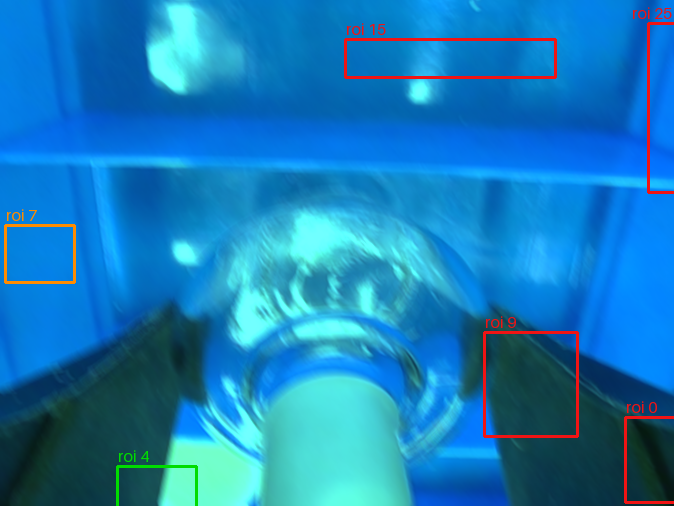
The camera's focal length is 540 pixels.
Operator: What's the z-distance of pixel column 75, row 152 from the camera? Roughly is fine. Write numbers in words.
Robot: Thirteen centimetres.
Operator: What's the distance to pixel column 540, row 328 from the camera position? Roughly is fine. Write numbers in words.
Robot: Twenty centimetres.
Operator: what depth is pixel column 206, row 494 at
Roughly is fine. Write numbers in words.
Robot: Nineteen centimetres.
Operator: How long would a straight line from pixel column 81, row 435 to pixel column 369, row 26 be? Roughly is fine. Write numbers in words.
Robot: Fourteen centimetres.
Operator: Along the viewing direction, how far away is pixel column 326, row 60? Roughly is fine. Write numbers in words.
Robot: Seventeen centimetres.
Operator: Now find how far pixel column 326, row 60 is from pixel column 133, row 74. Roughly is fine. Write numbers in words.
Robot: Six centimetres.
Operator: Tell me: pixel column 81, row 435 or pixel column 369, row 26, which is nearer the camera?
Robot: Pixel column 81, row 435.
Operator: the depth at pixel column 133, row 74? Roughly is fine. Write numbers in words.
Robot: Seventeen centimetres.
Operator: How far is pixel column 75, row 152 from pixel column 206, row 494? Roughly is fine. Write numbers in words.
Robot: Thirteen centimetres.
